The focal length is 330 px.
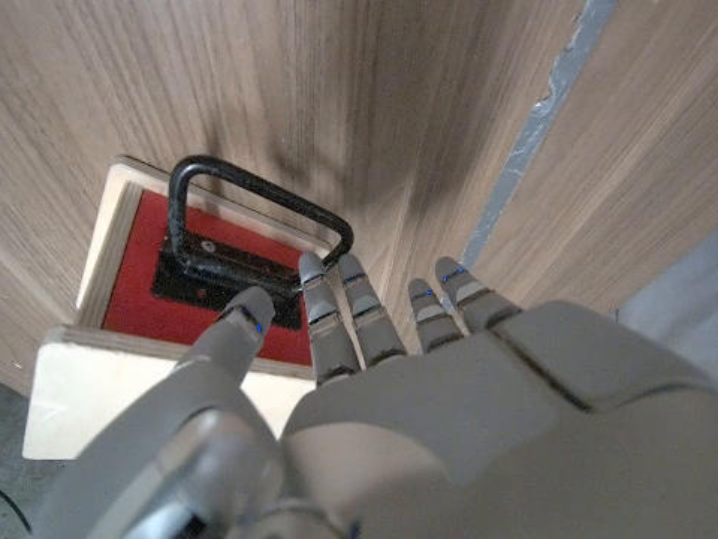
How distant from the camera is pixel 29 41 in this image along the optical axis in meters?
0.142

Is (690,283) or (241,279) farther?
(690,283)

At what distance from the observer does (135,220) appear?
0.578 feet

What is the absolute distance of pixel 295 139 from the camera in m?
0.199

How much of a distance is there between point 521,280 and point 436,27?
0.267 metres

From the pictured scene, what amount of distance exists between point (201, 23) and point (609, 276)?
44.5 centimetres

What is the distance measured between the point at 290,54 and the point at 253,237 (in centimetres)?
10.5

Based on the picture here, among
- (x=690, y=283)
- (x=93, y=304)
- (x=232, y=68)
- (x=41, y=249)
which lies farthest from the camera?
(x=690, y=283)

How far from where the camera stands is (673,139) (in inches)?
10.05

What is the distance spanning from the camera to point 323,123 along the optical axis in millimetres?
194

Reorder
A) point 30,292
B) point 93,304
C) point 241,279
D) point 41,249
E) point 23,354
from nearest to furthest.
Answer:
point 93,304 < point 241,279 < point 41,249 < point 30,292 < point 23,354

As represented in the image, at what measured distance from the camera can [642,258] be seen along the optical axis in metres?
0.373

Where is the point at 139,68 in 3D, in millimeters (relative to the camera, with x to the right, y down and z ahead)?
(-104, -88, 157)

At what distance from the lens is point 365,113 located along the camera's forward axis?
0.194m

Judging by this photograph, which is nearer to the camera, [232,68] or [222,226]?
[232,68]

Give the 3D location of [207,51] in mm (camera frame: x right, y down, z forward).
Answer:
(-72, -94, 158)

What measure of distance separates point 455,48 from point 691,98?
0.177m

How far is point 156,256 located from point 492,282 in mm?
309

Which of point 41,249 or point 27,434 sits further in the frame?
point 41,249

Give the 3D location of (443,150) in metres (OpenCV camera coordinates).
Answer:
(0.055, -0.072, 0.223)

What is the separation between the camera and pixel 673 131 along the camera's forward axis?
0.249m

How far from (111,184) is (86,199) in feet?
0.097

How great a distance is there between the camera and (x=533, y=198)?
0.894ft
